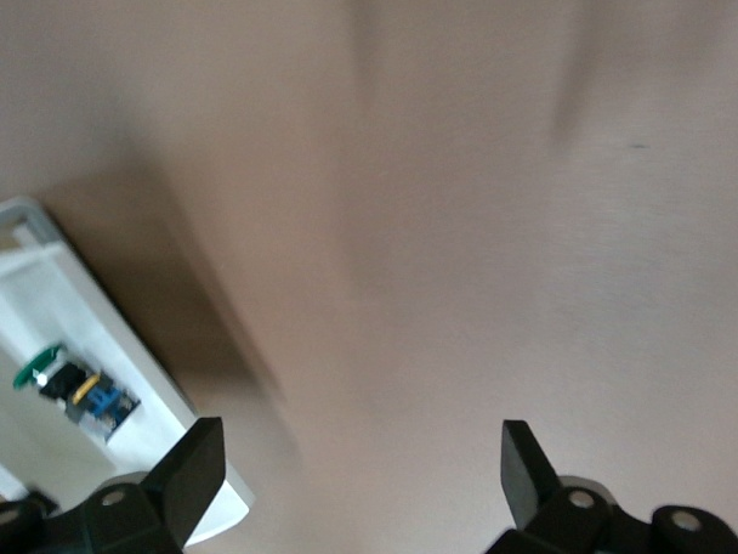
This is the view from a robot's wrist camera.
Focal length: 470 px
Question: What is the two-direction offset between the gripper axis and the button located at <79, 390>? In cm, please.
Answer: It's 26.5 cm left and 6.7 cm down in the gripper's frame.

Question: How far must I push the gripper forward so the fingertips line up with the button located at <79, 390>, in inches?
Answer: I'd say 9.4 in.

